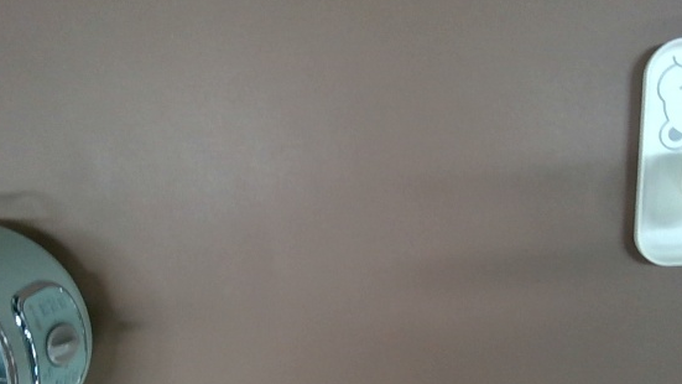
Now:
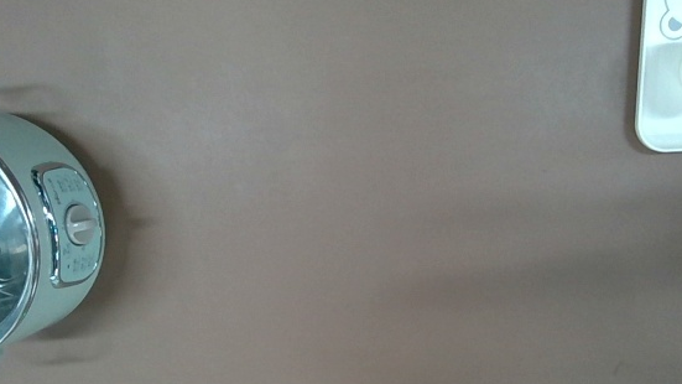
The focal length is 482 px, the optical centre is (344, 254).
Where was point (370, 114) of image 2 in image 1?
[357, 223]
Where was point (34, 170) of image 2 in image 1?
[15, 296]
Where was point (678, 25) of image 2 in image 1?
[679, 135]
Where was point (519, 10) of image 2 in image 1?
[511, 119]
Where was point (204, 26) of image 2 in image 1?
[189, 135]
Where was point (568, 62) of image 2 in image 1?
[563, 171]
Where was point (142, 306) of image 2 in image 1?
out of view
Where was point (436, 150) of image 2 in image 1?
[425, 259]
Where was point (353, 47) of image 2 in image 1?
[339, 156]
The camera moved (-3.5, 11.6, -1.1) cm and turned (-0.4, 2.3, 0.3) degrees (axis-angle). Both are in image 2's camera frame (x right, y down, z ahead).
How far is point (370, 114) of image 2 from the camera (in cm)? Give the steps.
Same point in image 1: (357, 223)
Lens distortion: small
With the camera's turn undone = (357, 223) rotated by (0.4, -2.3, -0.3) degrees = (337, 220)
Shift in y = 220 - 114 = 106 px
Pixels from centre = 220 - 254 = -34 px
Depth = (focal length * move down - pixels from centre * move ahead) / shift = (482 * 11.6 - (-34) * (-1.1)) / 106 = (5591.2 - 37.4) / 106 = 5553.8 / 106 = 52.4 cm
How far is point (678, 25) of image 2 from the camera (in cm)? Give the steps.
Same point in image 1: (679, 135)
Lens distortion: small
With the camera's turn undone = (679, 135) rotated by (0.4, -2.3, -0.3) degrees = (651, 133)
Shift in y = 133 - 25 = 108 px
Pixels from centre = 133 - 254 = -121 px
Depth = (focal length * move down - pixels from centre * move ahead) / shift = (482 * 11.6 - (-121) * (-1.1)) / 108 = (5591.2 - 133.1) / 108 = 5458.1 / 108 = 50.5 cm
